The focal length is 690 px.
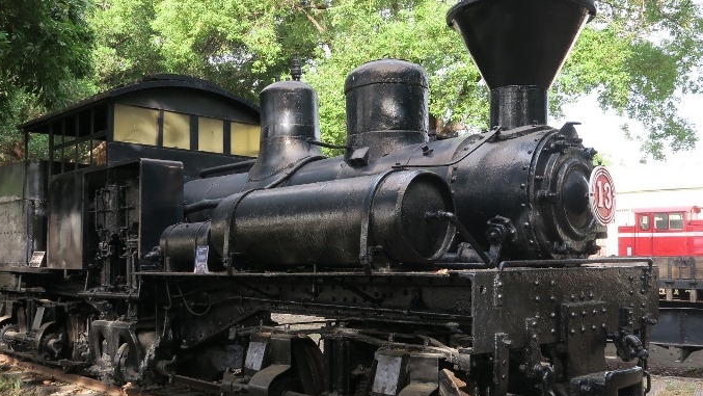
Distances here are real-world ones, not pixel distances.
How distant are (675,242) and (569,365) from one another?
39.3 ft

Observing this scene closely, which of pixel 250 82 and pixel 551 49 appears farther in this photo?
pixel 250 82

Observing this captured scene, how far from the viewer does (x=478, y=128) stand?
14.2 meters

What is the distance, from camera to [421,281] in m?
4.77

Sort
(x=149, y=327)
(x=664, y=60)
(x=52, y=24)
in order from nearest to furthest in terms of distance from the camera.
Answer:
(x=149, y=327) → (x=52, y=24) → (x=664, y=60)

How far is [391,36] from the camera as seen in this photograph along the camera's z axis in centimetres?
1328

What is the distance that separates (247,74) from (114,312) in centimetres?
1305

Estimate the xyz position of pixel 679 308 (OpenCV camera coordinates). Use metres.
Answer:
(4.82, 1.63, 10.29)

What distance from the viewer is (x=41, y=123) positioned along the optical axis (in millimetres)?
8634

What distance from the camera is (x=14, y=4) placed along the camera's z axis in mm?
8723

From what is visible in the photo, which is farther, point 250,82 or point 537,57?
point 250,82

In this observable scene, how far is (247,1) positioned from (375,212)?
14.2m

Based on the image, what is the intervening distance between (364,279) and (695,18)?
1552cm

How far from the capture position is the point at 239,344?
22.7 ft

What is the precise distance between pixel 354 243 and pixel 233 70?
15.6 m

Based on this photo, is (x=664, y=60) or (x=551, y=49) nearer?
(x=551, y=49)

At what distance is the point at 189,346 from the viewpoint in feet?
23.1

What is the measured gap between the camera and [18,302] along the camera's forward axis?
9.40 metres

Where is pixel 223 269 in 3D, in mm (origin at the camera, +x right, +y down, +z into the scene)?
(-1188, 667, 6317)

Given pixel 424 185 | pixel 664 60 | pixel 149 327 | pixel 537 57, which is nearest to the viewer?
pixel 424 185

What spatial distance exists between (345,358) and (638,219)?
12.9 m

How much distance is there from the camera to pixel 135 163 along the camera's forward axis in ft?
23.5

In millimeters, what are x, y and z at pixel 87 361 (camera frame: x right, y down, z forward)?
(-3124, 1930, 7935)
